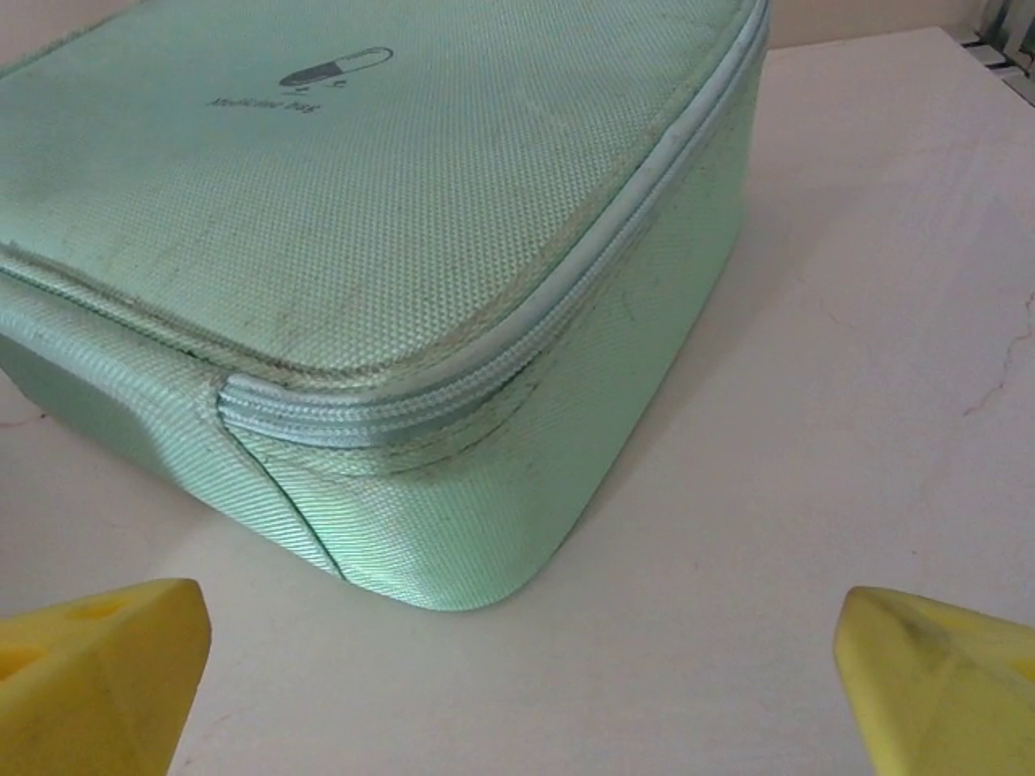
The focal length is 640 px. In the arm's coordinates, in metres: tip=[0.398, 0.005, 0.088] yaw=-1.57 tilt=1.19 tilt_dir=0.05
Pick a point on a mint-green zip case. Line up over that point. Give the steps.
Mint-green zip case: at (406, 243)
Spot straight below the gripper: (558, 736)
Offset right in the picture ~ -0.023 m
Offset up in the picture ~ 0.073 m
Picture right, in the arm's axes = (cos(yaw), sin(yaw)) = (cos(-1.57), sin(-1.57)) = (0.001, -1.000)
Picture up, in the arm's axes = (-sin(yaw), cos(yaw)) = (1.000, 0.001)
Move = offset right * picture right + offset up * picture up = -0.023 * (0.001, -1.000) + 0.073 * (1.000, 0.001) = (0.073, 0.023) m
New position = tip + move = (0.398, 0.005) + (0.073, 0.023) = (0.471, 0.028) m
Length of the move = sqrt(0.073**2 + 0.023**2) = 0.077 m
Lined up to begin with (within 0.02 m)? 0.077 >= 0.02, so no
